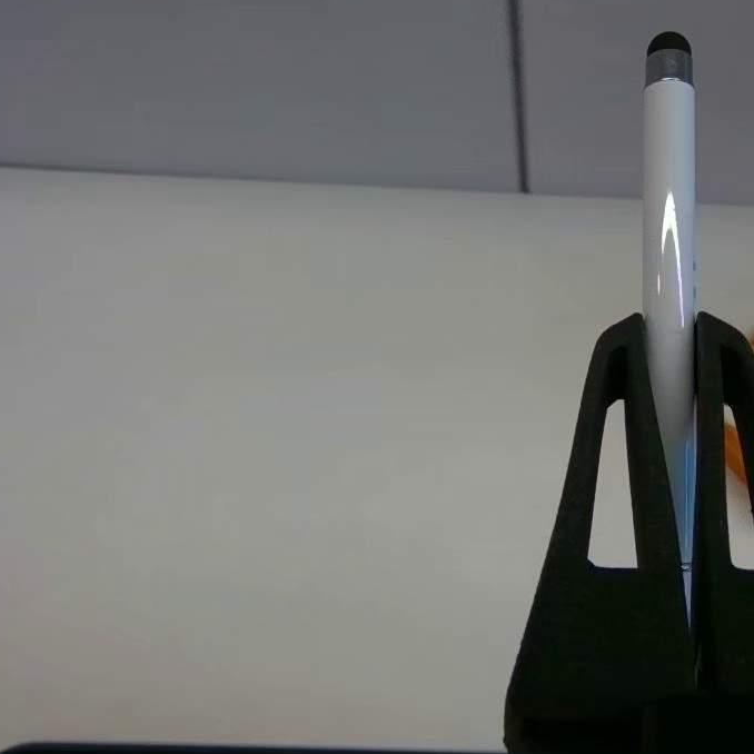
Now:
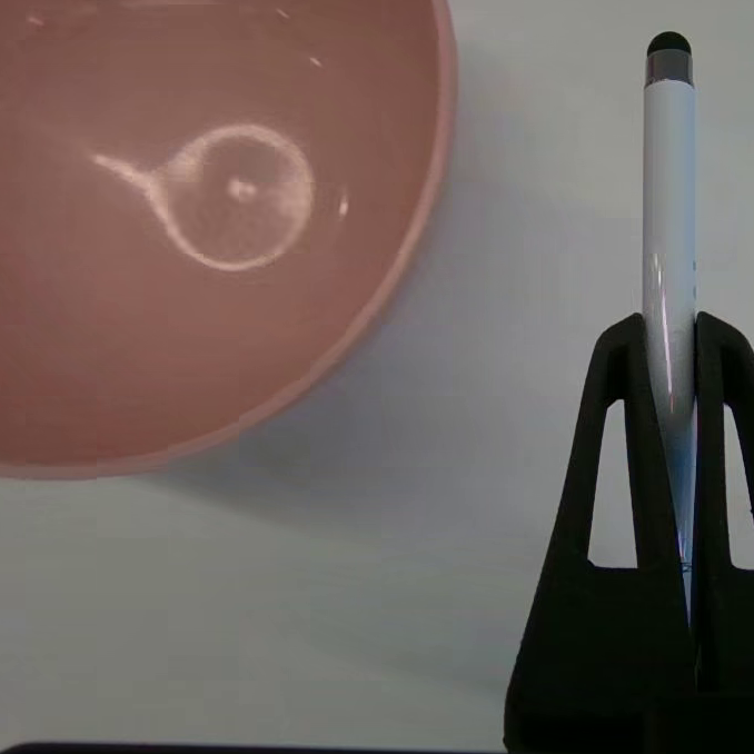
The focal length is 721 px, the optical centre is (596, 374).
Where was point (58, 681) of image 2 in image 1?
out of view
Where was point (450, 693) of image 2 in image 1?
out of view
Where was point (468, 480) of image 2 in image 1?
out of view
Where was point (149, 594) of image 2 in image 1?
out of view
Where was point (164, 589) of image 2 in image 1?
out of view
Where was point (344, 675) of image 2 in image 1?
out of view
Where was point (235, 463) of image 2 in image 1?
out of view
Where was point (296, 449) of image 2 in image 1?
out of view
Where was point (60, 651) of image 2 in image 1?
out of view
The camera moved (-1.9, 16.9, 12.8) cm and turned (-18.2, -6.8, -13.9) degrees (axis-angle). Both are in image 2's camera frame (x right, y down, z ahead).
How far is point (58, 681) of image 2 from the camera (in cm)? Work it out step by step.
Match in image 1: out of view, so can't triangulate
Depth by eye ≈ 21.3 cm
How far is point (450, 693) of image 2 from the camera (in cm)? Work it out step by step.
Match in image 1: out of view, so can't triangulate
Depth by eye ≈ 21.5 cm
